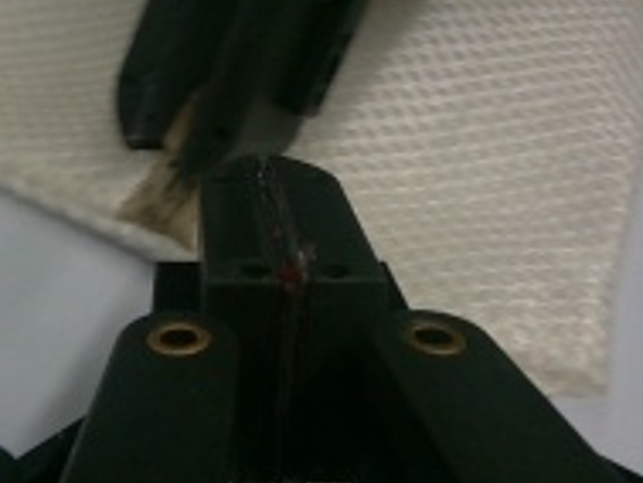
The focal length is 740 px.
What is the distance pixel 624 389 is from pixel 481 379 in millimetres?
89

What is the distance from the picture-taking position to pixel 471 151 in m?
0.166

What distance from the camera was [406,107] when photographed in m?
0.168

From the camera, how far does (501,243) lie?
0.156m

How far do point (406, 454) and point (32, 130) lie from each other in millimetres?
119

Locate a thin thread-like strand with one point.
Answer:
(284,284)

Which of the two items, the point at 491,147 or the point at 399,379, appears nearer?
the point at 399,379

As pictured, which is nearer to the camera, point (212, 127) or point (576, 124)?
point (212, 127)

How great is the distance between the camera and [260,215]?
0.085 m

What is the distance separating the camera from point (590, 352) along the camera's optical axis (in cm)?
14.8

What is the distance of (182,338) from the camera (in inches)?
2.74

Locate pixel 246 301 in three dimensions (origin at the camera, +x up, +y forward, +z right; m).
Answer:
(-0.006, 0.074, -0.008)

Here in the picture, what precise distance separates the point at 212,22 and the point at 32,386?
0.237 ft

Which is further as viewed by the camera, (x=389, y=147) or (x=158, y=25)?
(x=389, y=147)

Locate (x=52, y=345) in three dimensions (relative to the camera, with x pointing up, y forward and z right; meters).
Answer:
(-0.019, 0.129, -0.049)

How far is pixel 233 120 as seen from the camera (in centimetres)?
12.7

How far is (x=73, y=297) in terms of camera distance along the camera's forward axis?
0.135 meters

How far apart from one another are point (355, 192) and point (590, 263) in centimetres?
4.8
